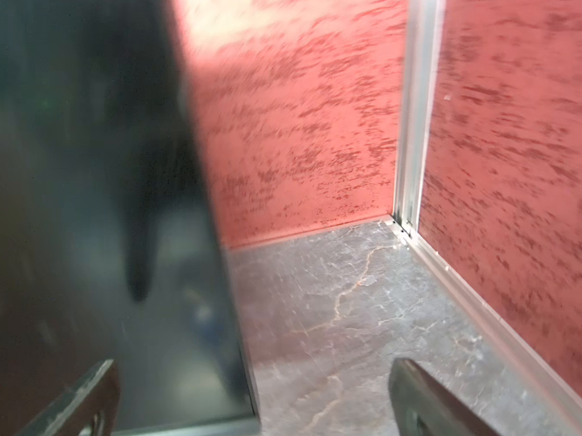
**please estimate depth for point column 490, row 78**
36.2 cm

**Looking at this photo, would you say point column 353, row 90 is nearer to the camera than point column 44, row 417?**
No

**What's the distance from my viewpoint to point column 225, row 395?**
13.7 cm

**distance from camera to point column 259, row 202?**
52.0 cm

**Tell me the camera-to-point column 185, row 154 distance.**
7.5 cm

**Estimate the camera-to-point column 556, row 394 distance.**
34.9 cm

